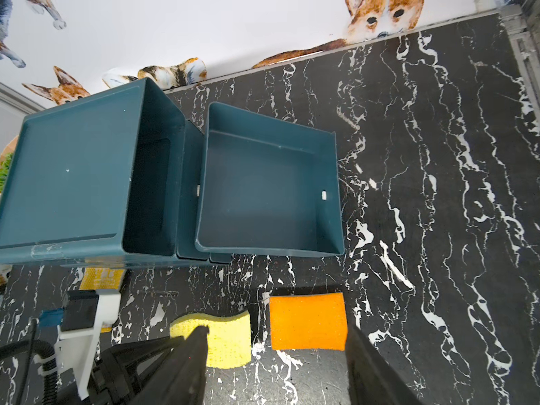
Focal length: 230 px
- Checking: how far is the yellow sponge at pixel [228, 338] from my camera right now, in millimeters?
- Close to 333 millimeters.
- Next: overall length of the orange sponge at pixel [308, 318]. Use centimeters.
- Around 11.4 centimeters, longest side.
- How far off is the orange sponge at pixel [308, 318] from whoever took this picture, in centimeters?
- Depth: 34.1 centimeters.
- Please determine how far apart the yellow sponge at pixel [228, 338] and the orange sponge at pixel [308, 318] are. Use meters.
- About 0.119 meters, straight-line.
